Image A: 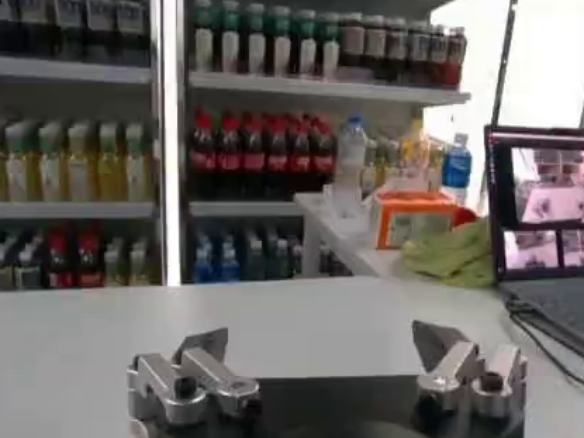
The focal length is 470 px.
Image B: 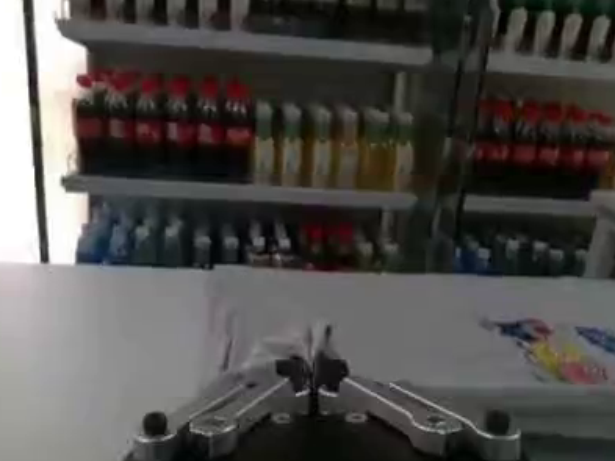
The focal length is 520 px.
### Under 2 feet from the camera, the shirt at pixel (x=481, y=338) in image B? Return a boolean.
True

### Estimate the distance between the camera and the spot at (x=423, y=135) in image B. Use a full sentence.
The camera is separated from the spot at (x=423, y=135) in image B by 4.4 feet.

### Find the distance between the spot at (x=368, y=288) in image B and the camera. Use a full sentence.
In camera coordinates, the spot at (x=368, y=288) in image B has a depth of 1.8 feet.

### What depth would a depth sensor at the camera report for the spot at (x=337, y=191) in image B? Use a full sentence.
The z-distance from the camera to the spot at (x=337, y=191) in image B is 4.3 feet.

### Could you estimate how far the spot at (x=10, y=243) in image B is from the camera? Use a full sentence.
The range from the camera to the spot at (x=10, y=243) in image B is 6.2 feet.

